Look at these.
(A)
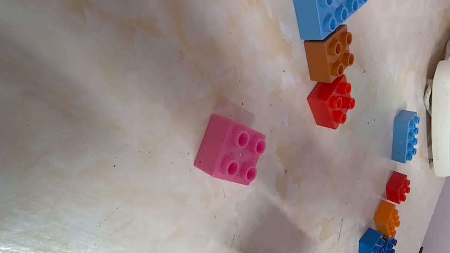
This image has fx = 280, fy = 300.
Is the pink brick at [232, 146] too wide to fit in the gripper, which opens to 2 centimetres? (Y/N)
Y
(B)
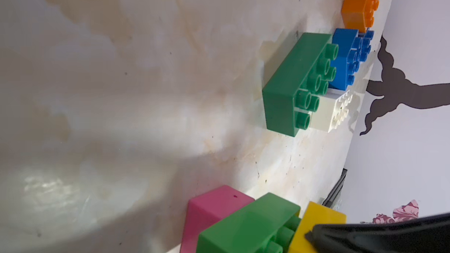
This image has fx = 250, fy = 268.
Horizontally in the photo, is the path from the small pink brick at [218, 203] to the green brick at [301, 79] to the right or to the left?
Right
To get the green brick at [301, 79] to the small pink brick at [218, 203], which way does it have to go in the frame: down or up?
Down
